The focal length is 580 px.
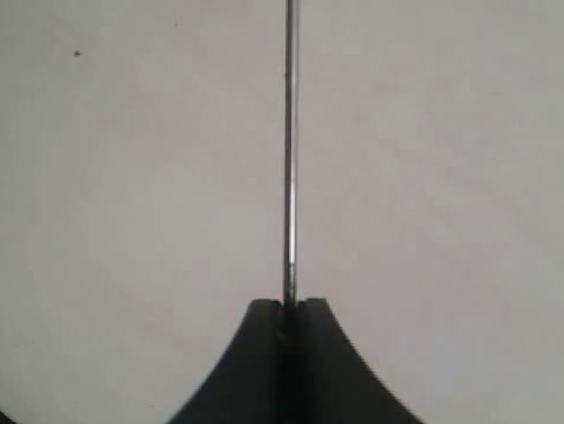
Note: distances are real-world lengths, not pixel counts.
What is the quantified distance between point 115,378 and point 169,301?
44 mm

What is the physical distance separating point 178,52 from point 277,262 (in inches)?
4.31

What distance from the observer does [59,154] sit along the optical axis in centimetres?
28.1

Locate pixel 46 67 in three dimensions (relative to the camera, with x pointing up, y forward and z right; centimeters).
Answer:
(7.1, 28.2, -11.5)

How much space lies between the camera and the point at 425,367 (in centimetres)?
25.1

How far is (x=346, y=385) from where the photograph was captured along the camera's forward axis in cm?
8.5

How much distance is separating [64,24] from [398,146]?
0.172m

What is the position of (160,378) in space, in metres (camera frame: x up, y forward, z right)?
(-0.076, 0.271, -0.056)

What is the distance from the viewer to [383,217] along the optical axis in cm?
25.4

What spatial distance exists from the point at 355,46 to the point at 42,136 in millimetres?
156

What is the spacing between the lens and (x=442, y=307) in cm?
25.0

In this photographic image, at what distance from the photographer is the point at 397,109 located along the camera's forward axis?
0.828ft

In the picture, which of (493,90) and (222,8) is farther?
(222,8)

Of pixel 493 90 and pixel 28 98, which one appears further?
pixel 28 98

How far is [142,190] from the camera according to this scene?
0.896 ft

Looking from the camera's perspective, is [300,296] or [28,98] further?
[28,98]

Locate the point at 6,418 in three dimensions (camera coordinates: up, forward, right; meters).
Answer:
(-0.099, 0.285, -0.132)

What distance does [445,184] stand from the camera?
0.249m

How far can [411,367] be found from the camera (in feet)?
0.827

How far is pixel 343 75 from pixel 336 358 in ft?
0.609

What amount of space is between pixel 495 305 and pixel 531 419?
0.048 metres
